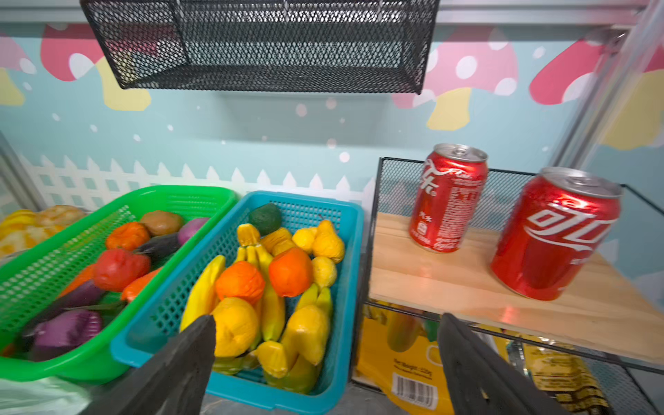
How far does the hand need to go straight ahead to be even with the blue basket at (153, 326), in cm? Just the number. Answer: 13.4
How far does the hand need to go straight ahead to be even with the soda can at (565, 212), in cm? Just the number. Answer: 10.3
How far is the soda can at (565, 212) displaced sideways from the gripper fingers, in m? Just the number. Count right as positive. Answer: 0.200
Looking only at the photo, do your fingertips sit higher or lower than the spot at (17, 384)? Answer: higher
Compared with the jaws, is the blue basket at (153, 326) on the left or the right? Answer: left
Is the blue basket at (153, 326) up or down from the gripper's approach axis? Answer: down
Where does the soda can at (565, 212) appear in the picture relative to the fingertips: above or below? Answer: above
